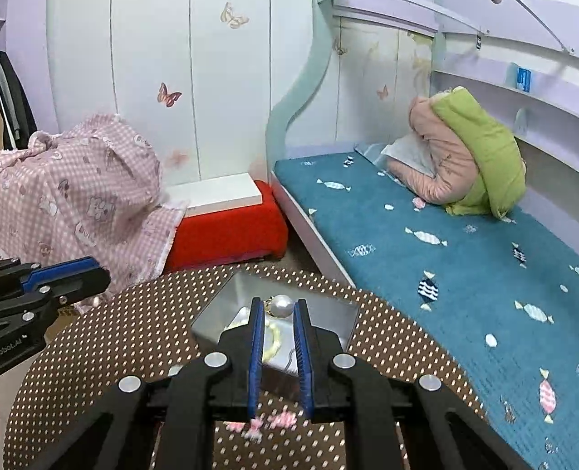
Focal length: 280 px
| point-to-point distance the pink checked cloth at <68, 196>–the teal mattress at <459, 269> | 49.1 inches |
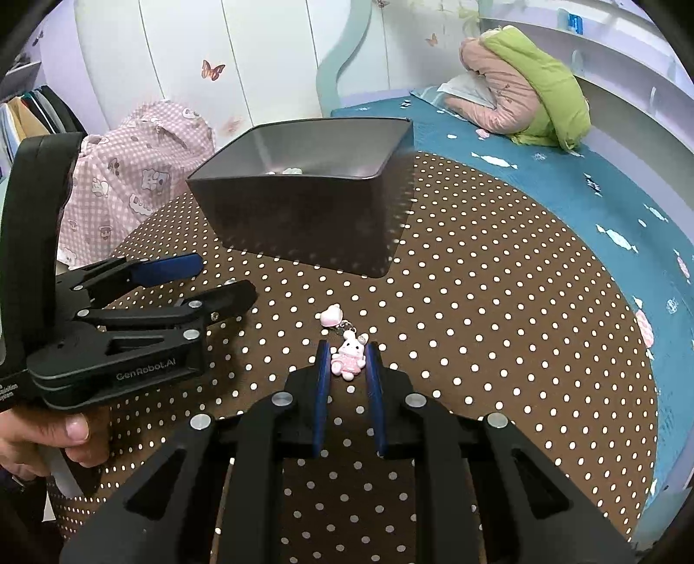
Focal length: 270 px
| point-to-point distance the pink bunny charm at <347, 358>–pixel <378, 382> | 1.6 inches |
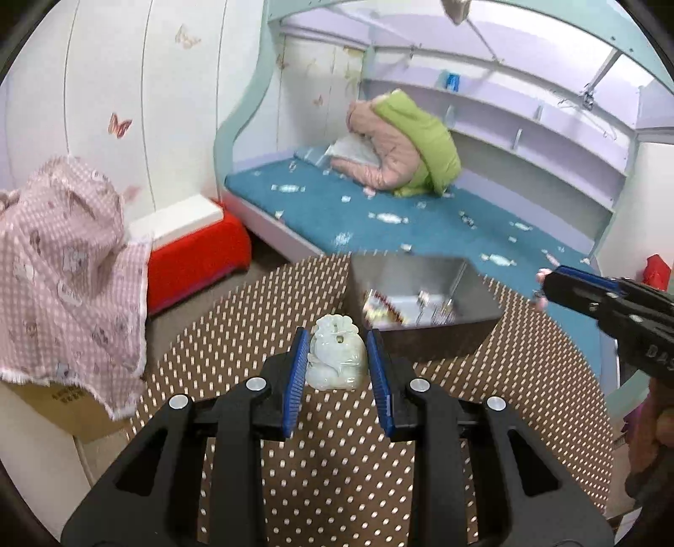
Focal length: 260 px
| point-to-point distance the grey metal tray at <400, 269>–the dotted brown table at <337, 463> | 8.1 inches |
